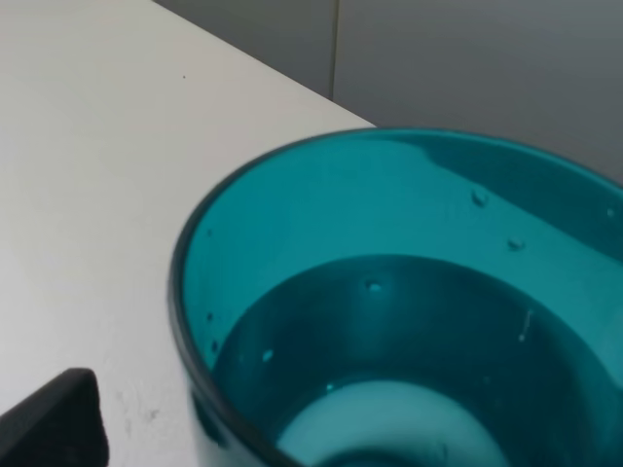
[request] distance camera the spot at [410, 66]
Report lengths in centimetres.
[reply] 43.6 cm
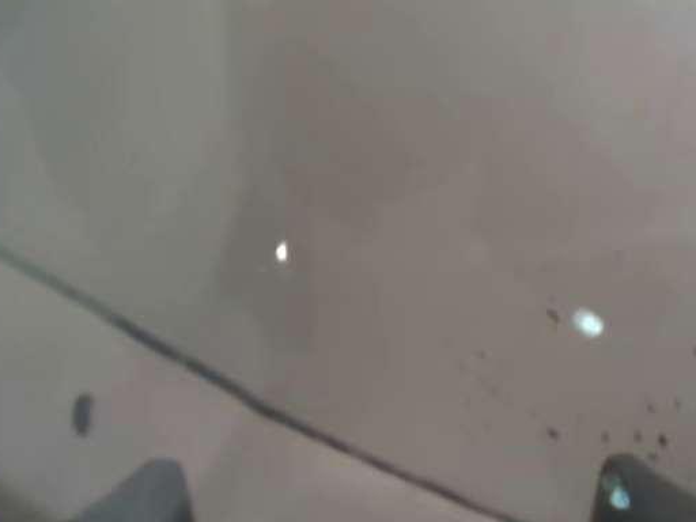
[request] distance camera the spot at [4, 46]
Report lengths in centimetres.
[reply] 30.4 cm
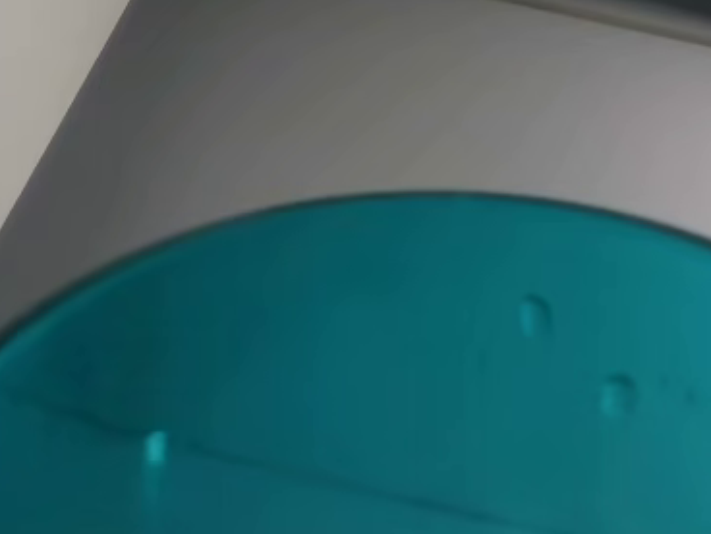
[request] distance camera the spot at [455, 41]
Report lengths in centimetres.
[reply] 79.1 cm
